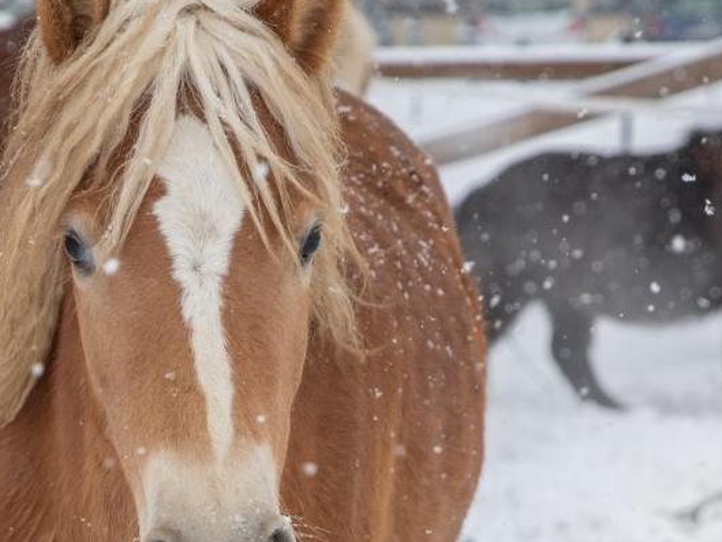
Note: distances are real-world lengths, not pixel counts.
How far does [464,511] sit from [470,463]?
0.12 metres

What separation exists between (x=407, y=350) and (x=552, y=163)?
170 inches

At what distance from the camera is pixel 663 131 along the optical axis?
11.1 metres

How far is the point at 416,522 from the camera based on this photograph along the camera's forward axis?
9.24 feet

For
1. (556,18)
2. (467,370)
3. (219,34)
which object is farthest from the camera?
(556,18)

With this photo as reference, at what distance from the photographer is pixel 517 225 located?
7039 mm

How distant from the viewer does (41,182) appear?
2.13m

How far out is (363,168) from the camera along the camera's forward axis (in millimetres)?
3202

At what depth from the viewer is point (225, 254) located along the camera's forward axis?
1.94 metres

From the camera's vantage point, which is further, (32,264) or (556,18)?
(556,18)

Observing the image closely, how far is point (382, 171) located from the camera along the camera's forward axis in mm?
3308

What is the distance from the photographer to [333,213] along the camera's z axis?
2174 mm

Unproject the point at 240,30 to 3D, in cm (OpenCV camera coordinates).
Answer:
(-16, -32, 216)

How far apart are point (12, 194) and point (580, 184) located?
494 cm

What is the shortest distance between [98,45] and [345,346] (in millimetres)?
630

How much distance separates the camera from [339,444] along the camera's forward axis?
2.47 meters

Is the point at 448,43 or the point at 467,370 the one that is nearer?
the point at 467,370

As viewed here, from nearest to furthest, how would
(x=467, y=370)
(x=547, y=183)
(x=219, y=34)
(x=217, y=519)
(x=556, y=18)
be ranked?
(x=217, y=519) < (x=219, y=34) < (x=467, y=370) < (x=547, y=183) < (x=556, y=18)

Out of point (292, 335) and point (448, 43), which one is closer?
point (292, 335)

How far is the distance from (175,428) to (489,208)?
5.29m

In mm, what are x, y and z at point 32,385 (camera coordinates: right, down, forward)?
(-501, 175, 2444)

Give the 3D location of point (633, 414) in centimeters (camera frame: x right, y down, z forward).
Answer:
(110, 58, 636)

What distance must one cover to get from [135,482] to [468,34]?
560 inches
